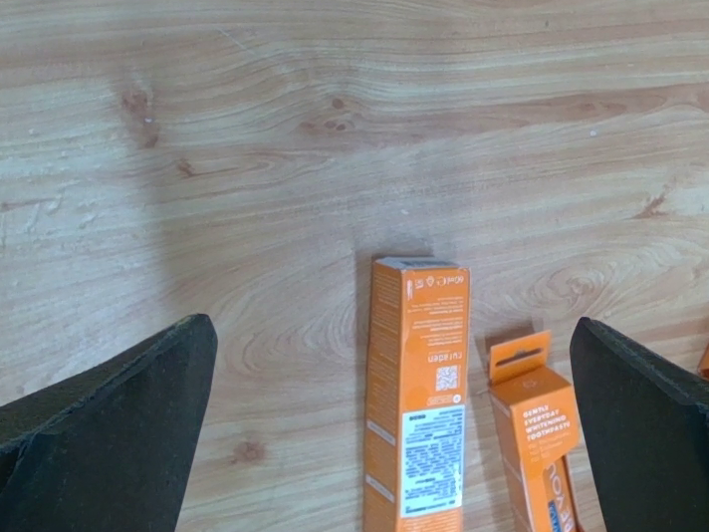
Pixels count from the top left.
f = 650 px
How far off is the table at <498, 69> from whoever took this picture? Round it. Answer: approximately 0.33 m
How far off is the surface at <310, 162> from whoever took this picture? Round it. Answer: approximately 0.31 m
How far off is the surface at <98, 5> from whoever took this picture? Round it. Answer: approximately 0.28 m
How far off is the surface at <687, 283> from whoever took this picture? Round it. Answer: approximately 0.38 m
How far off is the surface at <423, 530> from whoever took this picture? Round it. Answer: approximately 0.32 m
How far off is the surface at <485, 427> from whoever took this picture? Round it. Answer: approximately 0.36 m
